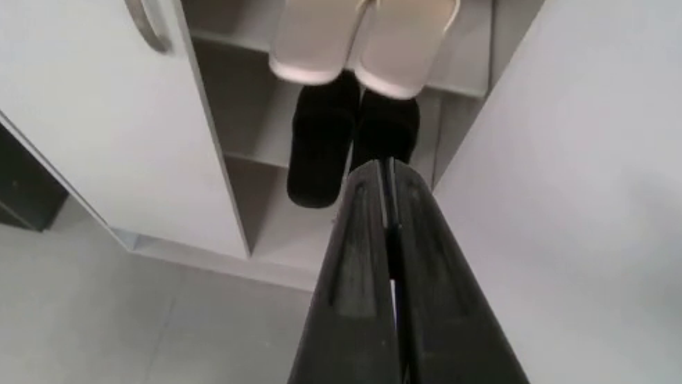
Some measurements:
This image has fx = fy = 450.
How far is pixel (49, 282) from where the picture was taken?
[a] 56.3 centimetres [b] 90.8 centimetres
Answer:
[b] 90.8 centimetres
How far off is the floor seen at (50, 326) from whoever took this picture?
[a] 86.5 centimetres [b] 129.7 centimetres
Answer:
[a] 86.5 centimetres
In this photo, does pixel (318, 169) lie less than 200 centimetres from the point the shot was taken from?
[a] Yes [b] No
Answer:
[a] Yes
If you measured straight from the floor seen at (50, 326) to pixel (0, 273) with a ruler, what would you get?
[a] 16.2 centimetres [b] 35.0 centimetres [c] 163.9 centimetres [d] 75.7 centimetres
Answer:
[a] 16.2 centimetres
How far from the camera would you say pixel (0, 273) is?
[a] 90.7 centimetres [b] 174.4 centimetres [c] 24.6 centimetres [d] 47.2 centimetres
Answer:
[a] 90.7 centimetres
